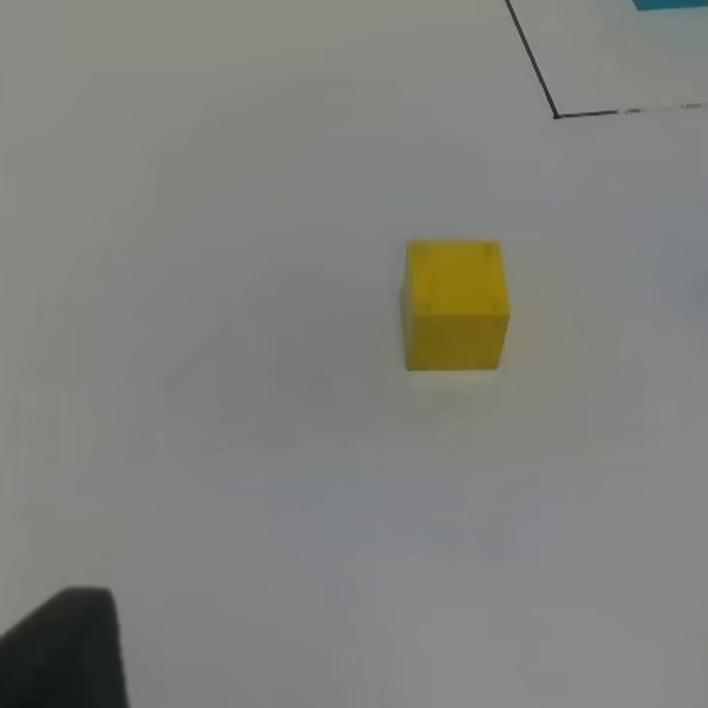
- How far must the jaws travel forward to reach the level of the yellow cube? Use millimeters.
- 287 mm.
